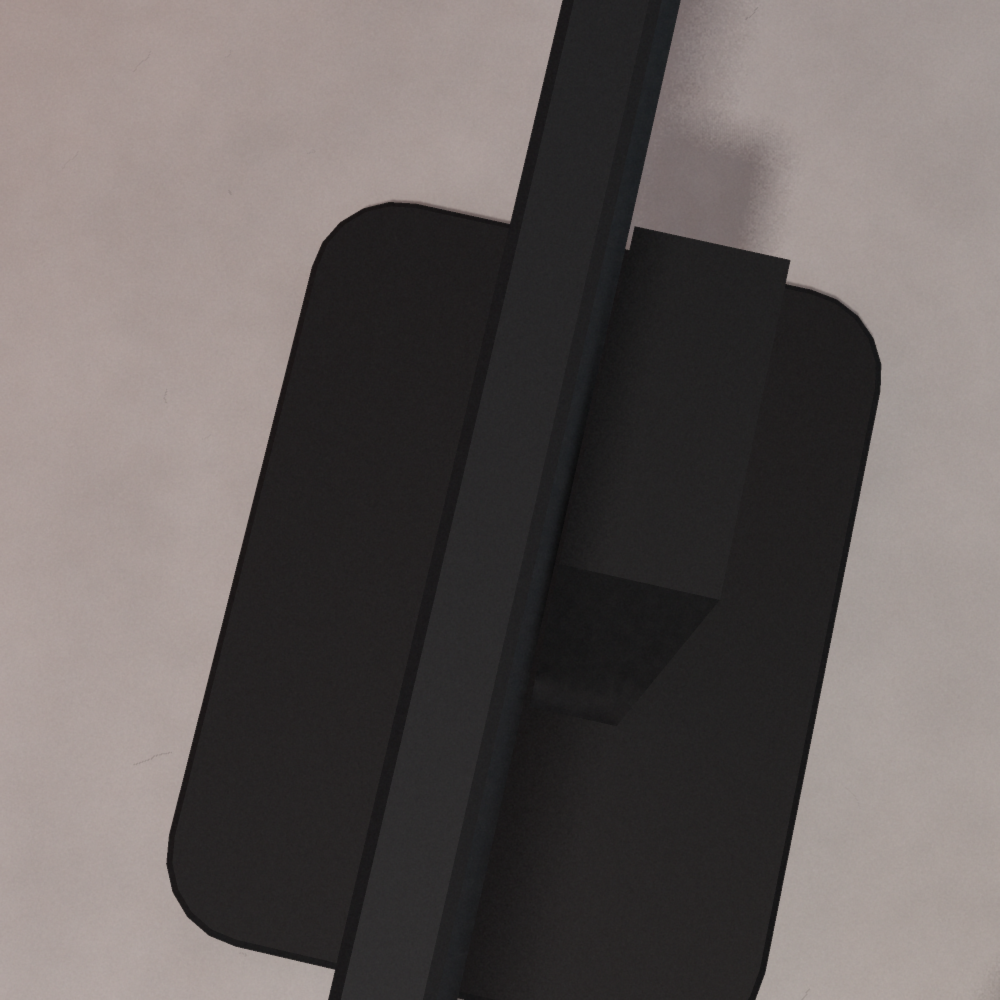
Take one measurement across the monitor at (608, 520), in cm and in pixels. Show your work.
True size ≈ 16.9 cm
Edge pixels: (265, 452), (845, 567)
Size in pixels = √((845 - 265)² + (567 - 452)²) = 591 px
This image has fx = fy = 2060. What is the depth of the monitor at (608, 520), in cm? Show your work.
Depth = focal length · true size / size in pixels = 2060 · 16.9 / 591 = 58.9 cm
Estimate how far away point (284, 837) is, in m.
0.573
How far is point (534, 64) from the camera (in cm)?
62.4
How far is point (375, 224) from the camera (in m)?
0.604
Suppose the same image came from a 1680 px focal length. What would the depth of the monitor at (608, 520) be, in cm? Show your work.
Depth = focal length · true size / size in pixels = 1680 · 16.9 / 591 = 48.0 cm
